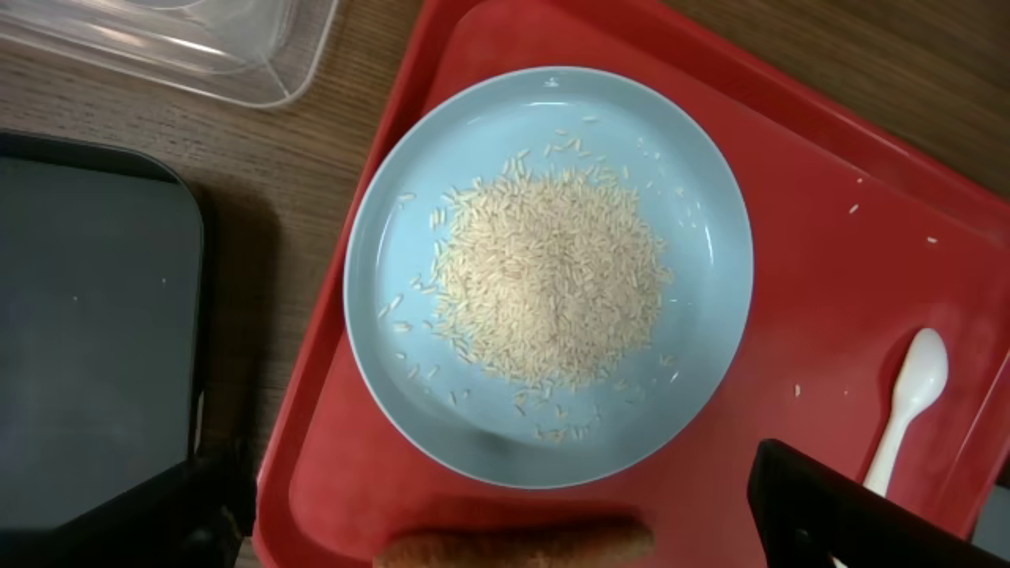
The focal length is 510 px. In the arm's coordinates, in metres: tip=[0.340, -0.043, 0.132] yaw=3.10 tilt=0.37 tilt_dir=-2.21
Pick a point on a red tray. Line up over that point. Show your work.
Red tray: at (857, 283)
Spot straight below the gripper: (436, 316)
Error right in the picture ≈ 0.230 m
Error up in the picture ≈ 0.010 m
Picture right, in the arm's axes = (cos(yaw), sin(yaw)) = (cos(3.10), sin(3.10)) = (-0.999, 0.042)
Picture up, in the arm's axes = (-sin(yaw), cos(yaw)) = (-0.042, -0.999)
Move = error right · picture right + error up · picture up = 0.230 · (-0.999, 0.042) + 0.010 · (-0.042, -0.999) = (-0.230, 0.000) m
Goal = tip + move = (0.340, -0.043) + (-0.230, 0.000) = (0.110, -0.043) m
Length of the move = √((-0.230)² + 0.000²) = 0.230 m
Already lined up (within 0.02 m)? 0.230 ≥ 0.02, so no
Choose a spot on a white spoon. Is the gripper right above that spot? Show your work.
White spoon: at (920, 384)
Spot straight below the gripper: (436, 316)
Error right in the picture ≈ 0.276 m
Error up in the picture ≈ -0.050 m
Picture right, in the arm's axes = (cos(yaw), sin(yaw)) = (cos(3.10), sin(3.10)) = (-0.999, 0.042)
Picture up, in the arm's axes = (-sin(yaw), cos(yaw)) = (-0.042, -0.999)
Move = error right · picture right + error up · picture up = 0.276 · (-0.999, 0.042) + (-0.050) · (-0.042, -0.999) = (-0.274, 0.062) m
Goal = tip + move = (0.340, -0.043) + (-0.274, 0.062) = (0.066, 0.019) m
Length of the move = √((-0.274)² + 0.062²) = 0.281 m
Lined up (within 0.02 m)? 0.281 ≥ 0.02, so no
